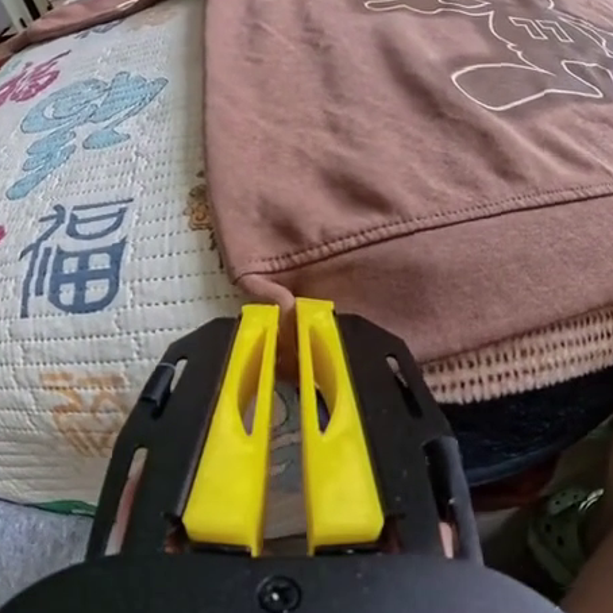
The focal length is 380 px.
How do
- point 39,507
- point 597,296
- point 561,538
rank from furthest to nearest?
1. point 561,538
2. point 39,507
3. point 597,296

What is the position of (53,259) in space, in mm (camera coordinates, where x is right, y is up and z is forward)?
(-220, 40, 284)

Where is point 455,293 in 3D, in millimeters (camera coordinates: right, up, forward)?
(98, 8, 240)

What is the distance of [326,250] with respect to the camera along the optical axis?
0.255m

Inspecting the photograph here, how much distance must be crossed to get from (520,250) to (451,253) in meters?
0.054

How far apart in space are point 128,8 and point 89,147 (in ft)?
1.451

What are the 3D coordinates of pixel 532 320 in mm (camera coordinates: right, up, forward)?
(155, -10, 235)

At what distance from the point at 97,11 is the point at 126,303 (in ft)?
2.541

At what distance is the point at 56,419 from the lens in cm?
25.6

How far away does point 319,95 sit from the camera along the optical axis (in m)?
0.336

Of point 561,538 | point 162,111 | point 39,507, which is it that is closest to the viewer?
point 39,507

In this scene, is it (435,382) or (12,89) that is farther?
(12,89)

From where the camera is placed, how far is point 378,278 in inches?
9.72

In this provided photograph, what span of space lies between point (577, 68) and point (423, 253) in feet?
1.178

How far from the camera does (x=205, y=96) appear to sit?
34.0 centimetres

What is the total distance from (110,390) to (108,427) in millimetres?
32

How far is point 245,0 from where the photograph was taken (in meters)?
0.461

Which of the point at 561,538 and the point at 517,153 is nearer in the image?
the point at 517,153

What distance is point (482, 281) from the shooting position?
0.240m

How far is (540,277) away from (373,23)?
37.4cm

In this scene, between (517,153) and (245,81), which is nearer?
(517,153)

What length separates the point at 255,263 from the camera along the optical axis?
0.254m

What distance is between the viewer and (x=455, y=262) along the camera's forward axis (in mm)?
243
